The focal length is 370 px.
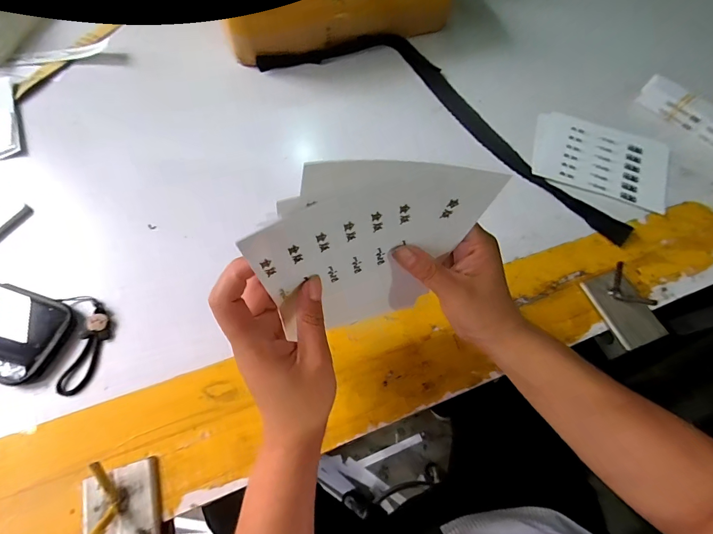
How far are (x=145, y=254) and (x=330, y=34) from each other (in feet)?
1.339

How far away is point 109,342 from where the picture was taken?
0.367m

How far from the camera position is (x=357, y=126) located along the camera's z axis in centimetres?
56.5

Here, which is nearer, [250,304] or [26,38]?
[250,304]

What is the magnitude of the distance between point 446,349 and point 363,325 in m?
0.088

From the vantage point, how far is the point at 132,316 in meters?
0.381

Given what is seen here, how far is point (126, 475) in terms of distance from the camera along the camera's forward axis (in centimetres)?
31.3

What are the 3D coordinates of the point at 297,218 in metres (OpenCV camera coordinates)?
(-0.034, -0.028, 0.215)

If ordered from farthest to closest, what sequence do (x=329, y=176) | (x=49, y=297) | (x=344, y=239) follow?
(x=49, y=297)
(x=344, y=239)
(x=329, y=176)

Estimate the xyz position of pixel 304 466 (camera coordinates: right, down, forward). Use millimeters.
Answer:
(-35, 133, 248)

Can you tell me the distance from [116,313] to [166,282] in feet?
0.179

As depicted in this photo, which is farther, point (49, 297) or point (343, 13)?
point (343, 13)

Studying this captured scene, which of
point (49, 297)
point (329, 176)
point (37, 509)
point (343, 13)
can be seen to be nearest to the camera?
point (329, 176)

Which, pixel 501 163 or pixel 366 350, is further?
pixel 501 163

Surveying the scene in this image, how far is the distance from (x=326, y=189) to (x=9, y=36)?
63.8cm

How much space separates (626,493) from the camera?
0.294 m

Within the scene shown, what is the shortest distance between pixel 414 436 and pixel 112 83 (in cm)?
98.8

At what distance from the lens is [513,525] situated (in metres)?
0.383

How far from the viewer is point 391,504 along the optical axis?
92.8 centimetres

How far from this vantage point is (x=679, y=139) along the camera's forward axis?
20.81 inches

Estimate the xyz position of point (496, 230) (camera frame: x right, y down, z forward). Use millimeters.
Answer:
(171, -45, 455)

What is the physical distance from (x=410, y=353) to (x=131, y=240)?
33.1 centimetres

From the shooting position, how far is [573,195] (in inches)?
18.62
